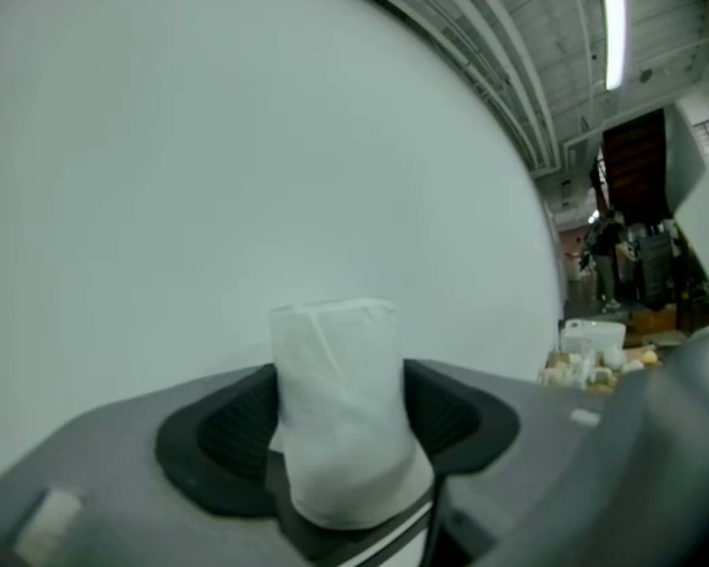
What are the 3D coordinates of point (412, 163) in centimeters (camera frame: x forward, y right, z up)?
(32.2, 10.6, 20.7)

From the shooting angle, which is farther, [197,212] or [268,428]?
[197,212]

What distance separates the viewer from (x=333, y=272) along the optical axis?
8.10 inches

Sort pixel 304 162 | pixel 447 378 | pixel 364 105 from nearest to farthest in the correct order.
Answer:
pixel 447 378 → pixel 304 162 → pixel 364 105

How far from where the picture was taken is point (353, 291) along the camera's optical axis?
219 millimetres

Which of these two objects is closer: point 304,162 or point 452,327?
point 304,162

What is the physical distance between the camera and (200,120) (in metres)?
0.13

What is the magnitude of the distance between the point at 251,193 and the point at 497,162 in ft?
3.43

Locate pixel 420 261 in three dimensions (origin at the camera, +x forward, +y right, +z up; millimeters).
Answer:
(297, 97, 31)

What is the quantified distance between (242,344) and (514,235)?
90.2 cm

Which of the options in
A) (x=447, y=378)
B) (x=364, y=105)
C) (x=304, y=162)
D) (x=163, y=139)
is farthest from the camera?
(x=364, y=105)

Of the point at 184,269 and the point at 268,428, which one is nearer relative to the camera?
the point at 268,428

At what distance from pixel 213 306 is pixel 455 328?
35.6cm

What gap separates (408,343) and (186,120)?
35.4 centimetres

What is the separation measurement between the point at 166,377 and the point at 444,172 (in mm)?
543

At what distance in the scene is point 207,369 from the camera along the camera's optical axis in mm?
129

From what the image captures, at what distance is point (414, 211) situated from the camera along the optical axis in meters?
0.30

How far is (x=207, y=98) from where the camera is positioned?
0.426 feet

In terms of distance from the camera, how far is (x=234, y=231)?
150 mm

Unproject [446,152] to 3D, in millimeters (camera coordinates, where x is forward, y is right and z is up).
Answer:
(425, 231, 310)

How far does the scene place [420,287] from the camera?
291 millimetres

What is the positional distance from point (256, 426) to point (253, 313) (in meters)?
0.10

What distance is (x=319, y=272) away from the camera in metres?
0.20
